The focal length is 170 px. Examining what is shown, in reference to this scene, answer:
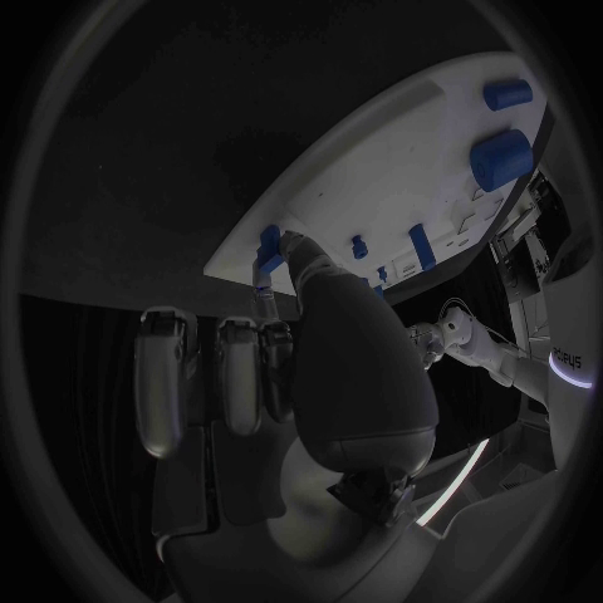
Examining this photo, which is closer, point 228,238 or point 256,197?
point 256,197

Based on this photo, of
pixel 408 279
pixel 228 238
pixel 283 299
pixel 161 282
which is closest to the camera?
pixel 228 238

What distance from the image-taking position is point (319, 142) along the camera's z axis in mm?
79

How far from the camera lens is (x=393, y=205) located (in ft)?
0.364

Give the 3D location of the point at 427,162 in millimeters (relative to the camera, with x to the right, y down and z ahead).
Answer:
(84, -72, 76)

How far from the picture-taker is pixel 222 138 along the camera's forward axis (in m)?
0.068

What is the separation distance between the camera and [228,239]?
13.2cm

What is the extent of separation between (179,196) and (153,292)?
139 millimetres

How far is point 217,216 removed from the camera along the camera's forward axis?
112mm

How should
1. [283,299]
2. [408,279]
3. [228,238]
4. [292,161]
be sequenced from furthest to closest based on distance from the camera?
[408,279] > [283,299] > [228,238] > [292,161]

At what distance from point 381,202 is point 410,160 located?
0.035m

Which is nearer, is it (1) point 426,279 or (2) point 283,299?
(2) point 283,299

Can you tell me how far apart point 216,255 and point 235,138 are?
0.093 metres

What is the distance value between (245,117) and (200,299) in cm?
20.6

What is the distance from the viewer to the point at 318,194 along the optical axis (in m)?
0.093

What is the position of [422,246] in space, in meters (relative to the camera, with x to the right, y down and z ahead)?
(0.123, -0.043, 0.137)

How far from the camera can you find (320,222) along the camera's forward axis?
0.383 feet

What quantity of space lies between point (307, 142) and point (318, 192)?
0.085 ft

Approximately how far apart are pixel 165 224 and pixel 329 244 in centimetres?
13.8

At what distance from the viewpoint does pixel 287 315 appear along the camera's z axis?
15.92 inches

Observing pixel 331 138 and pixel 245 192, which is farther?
pixel 245 192

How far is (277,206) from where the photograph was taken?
0.112 metres

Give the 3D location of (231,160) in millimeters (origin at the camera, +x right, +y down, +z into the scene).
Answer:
(-39, -66, 80)
